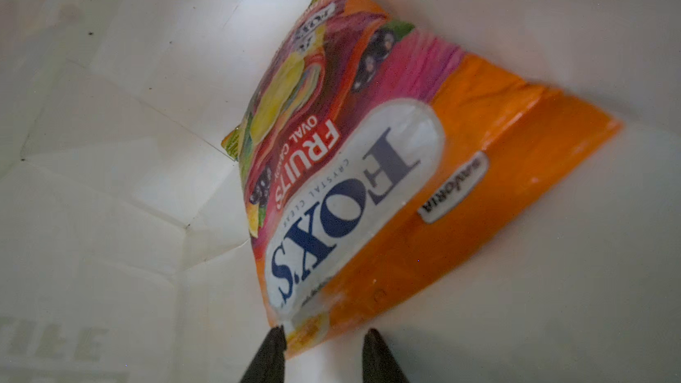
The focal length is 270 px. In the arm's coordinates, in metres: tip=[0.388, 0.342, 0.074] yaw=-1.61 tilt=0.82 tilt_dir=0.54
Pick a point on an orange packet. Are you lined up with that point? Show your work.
Orange packet: pixel (372, 175)
Where the gripper would land if lowered straight down: (326, 337)
Error right in the picture ≈ 0.024 m
Error up in the picture ≈ 0.050 m
Picture right, in the arm's axes = (cos(yaw), sin(yaw)) = (cos(-1.61), sin(-1.61)) = (-0.039, -0.999)
Picture up, in the arm's axes = (-sin(yaw), cos(yaw)) = (0.999, -0.039)
Move = error right × picture right + error up × picture up = 0.024 × (-0.039, -0.999) + 0.050 × (0.999, -0.039) = (0.049, -0.026) m
New position = tip + move = (0.388, 0.342) + (0.049, -0.026) = (0.437, 0.316) m
Distance to move = √(0.049² + (-0.026)²) = 0.055 m
Lined up (within 0.02 m)? 0.055 ≥ 0.02, so no
